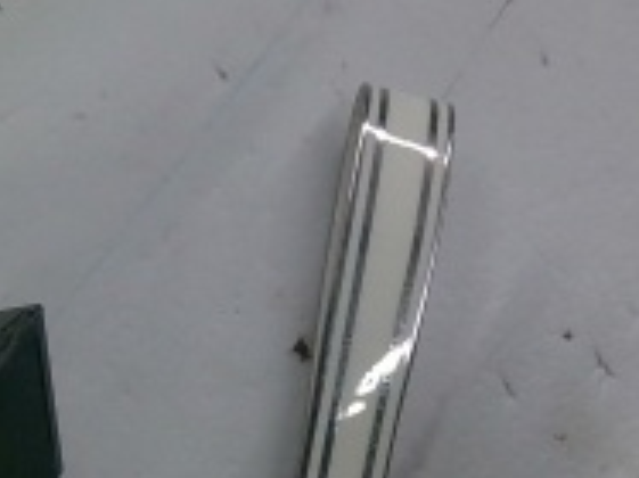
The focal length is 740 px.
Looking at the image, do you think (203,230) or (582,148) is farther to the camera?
(582,148)

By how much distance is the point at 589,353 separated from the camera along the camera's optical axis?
142mm

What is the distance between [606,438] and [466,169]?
59mm

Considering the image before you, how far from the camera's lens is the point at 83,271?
0.132 m

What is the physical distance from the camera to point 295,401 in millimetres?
129

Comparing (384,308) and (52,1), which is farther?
(52,1)

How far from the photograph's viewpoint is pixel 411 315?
0.122 metres

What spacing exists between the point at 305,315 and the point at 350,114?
4.3 cm

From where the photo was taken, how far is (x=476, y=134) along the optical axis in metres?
0.155

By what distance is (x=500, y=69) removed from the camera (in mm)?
162

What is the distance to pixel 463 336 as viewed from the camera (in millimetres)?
139

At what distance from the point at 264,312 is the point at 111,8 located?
6.9 cm

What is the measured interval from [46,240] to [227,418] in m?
0.045

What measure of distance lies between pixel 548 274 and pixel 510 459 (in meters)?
0.038

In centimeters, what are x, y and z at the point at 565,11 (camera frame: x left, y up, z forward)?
(-5.6, 5.1, 17.1)

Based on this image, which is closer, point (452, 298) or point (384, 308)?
point (384, 308)

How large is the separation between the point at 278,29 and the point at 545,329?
8.1cm

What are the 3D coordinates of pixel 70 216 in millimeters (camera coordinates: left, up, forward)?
(45, 4, 135)

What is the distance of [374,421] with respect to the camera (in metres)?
0.119

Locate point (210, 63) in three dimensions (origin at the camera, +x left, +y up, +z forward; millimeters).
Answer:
(22, 35, 151)

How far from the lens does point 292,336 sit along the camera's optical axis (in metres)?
0.133
